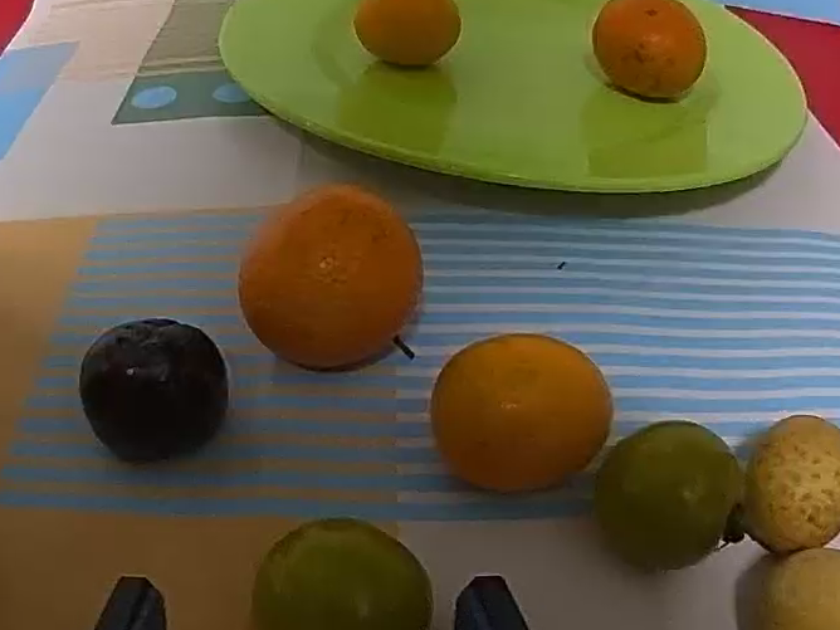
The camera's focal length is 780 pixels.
1. Tell me how wide the large orange @ (330, 287) is.
1: 8.4 cm 2: 3.9 cm
2: 3.9 cm
2. Could you figure out which of the small oval orange fruit @ (644, 37) and the large orange @ (330, 287) is farther away?
1: the small oval orange fruit 2: the large orange
1: the small oval orange fruit
3. How far does the green plate @ (518, 105) lie from the point of view of this shot?
1: 13.1 cm 2: 7.0 cm 3: 24.5 cm 4: 45.7 cm
3: 24.5 cm
